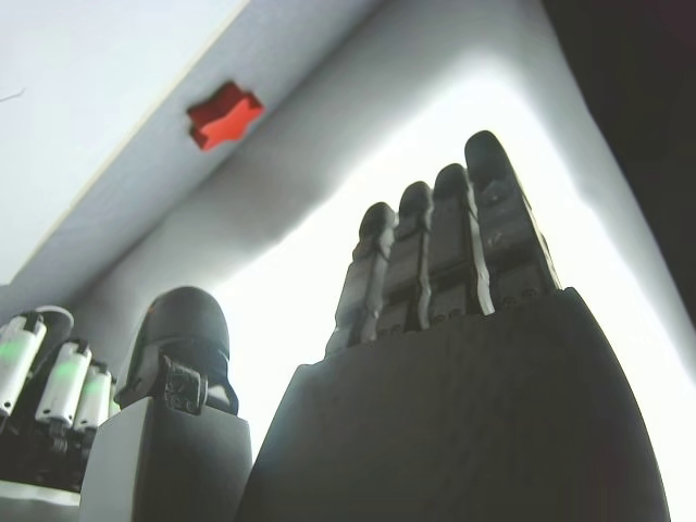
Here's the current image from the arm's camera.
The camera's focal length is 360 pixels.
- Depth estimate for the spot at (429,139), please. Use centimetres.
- 35 centimetres.
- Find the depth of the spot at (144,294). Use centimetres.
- 45 centimetres.
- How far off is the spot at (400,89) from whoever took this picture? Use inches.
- 13 inches.
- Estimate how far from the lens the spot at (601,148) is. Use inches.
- 13 inches.
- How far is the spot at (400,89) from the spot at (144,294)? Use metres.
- 0.39 metres.
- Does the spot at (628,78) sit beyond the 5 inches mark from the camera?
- Yes.
